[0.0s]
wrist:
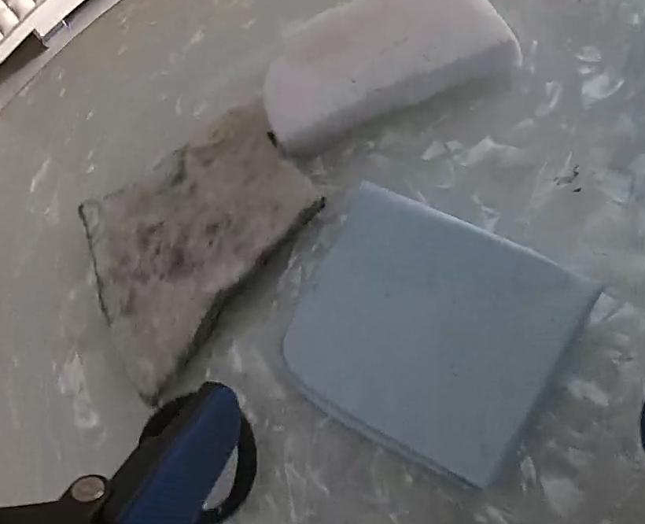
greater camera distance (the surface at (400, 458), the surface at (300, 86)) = the surface at (300, 86)
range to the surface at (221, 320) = 18 centimetres
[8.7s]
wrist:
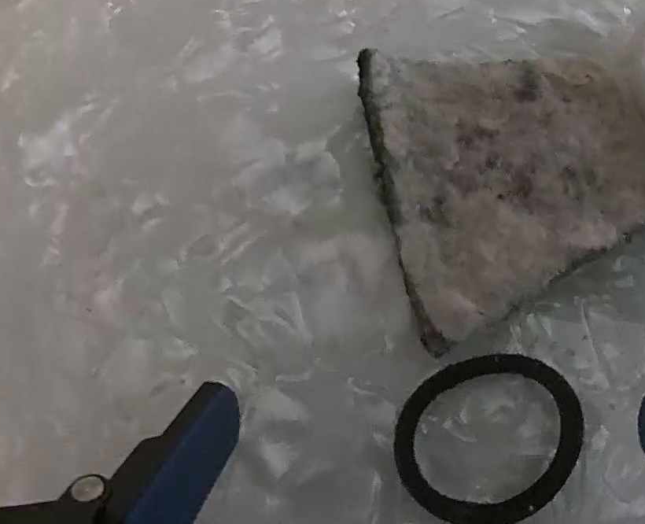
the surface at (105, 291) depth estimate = 14 centimetres
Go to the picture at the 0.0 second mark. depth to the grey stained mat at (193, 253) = 18 centimetres
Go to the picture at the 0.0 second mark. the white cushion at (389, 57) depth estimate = 18 centimetres
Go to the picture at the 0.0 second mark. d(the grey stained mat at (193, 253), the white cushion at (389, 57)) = 11 centimetres
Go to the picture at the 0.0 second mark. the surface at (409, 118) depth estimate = 18 centimetres
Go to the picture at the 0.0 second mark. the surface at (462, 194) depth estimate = 16 centimetres
